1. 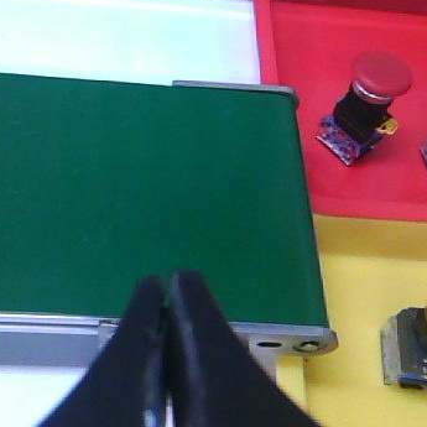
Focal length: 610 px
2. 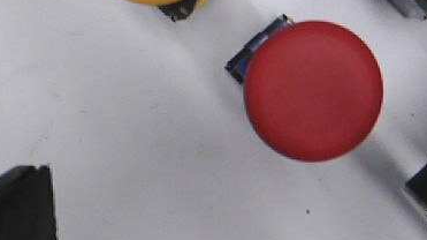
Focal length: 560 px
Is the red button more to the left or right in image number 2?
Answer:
right
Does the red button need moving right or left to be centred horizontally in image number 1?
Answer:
left
